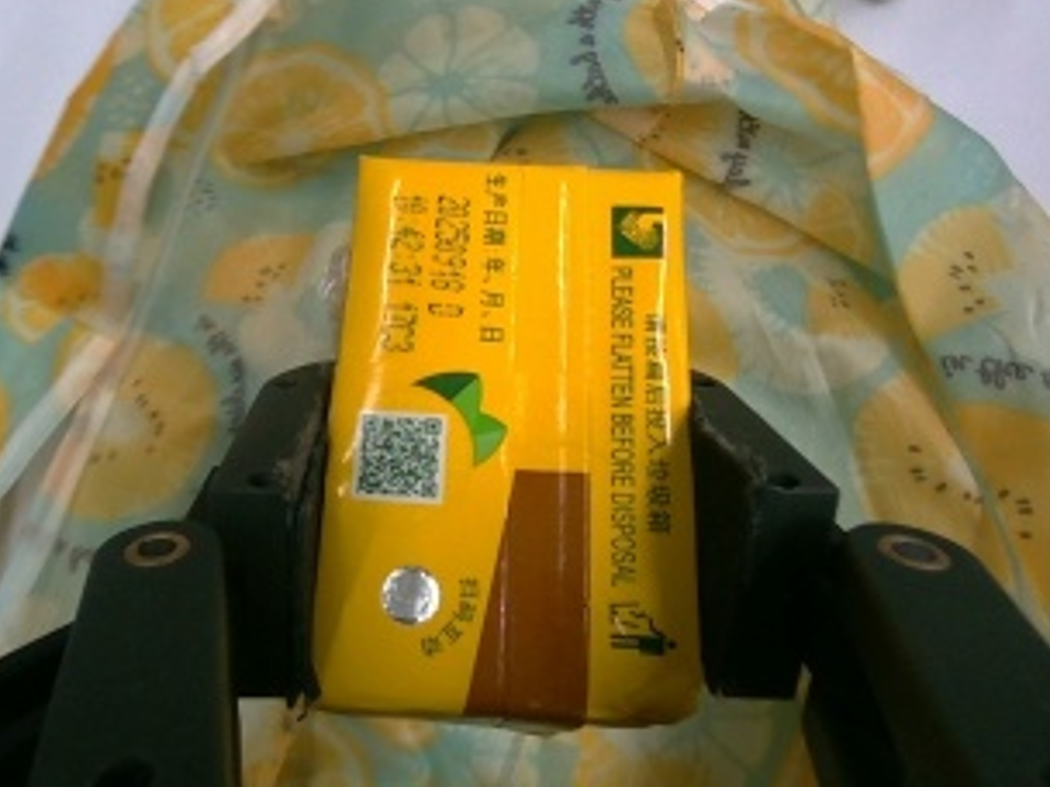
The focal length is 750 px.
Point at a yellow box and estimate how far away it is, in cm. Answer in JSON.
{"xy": [506, 605], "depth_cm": 8.1}
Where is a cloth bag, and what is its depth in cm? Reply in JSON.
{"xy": [903, 329], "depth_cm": 15.0}
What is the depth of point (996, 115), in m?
0.210
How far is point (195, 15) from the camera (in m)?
0.158
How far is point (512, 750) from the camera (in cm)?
17.8
